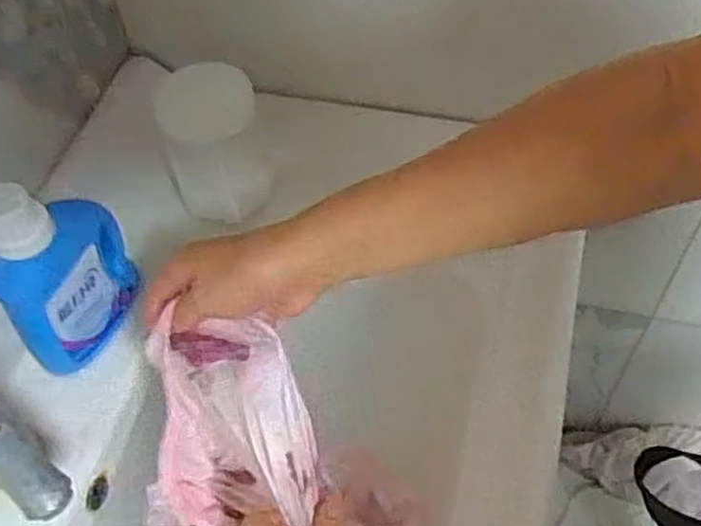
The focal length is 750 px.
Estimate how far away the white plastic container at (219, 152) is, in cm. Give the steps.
Edge pixels: (194, 63), (239, 223)
Real span ≈ 15.6 cm
Span in the image = √((239 − 194)² + (223 − 63)²) = 166 px
Depth = focal length × real span ÷ span in the image = 750 × 15.6 ÷ 166 = 70.5 cm
